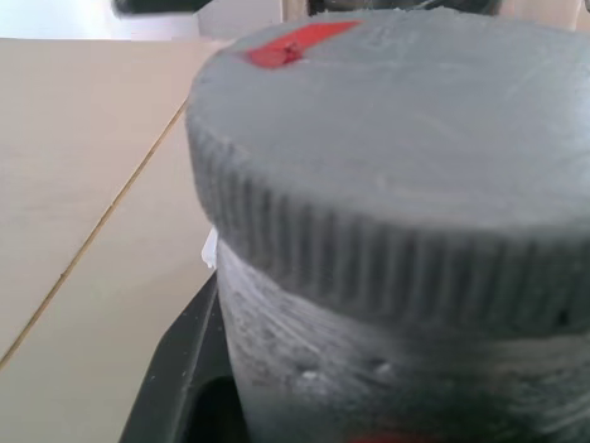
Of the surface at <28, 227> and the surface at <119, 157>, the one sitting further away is the surface at <119, 157>.
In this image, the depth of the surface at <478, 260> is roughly 1.8 in.
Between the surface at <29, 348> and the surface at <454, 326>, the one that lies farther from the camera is the surface at <29, 348>.
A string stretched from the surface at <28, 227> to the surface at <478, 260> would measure 15.6 in.
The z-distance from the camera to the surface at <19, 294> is 12.9 in.
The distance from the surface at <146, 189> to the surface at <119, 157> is 2.4 in.
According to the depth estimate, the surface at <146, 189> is 16.1 in from the camera.
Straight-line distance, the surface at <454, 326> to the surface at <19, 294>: 13.3 in.
